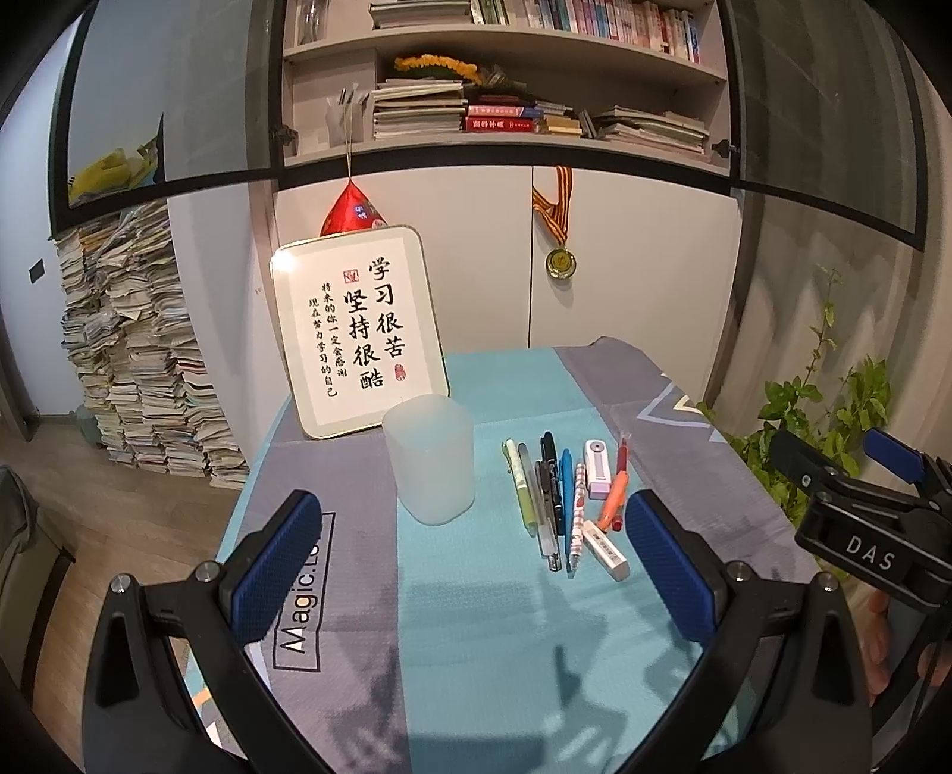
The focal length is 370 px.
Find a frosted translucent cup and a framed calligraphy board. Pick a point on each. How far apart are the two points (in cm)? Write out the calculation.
Frosted translucent cup: pixel (430, 462), depth: about 27.4 cm
Framed calligraphy board: pixel (357, 331), depth: about 42.0 cm
Offset across the image: about 16.6 cm
Depth offset = 42.0 - 27.4 = 14.6 cm
Straight-line distance = sqrt(offset across the image^2 + depth offset^2) = sqrt(16.6^2 + 14.6^2) = 22.1 cm
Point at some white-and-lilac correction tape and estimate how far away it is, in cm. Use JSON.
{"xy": [597, 469], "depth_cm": 35.4}
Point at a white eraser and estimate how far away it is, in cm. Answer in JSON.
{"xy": [606, 549], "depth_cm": 27.5}
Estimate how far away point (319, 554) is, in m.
0.281
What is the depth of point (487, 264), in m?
0.705
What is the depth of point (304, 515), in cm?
9.4
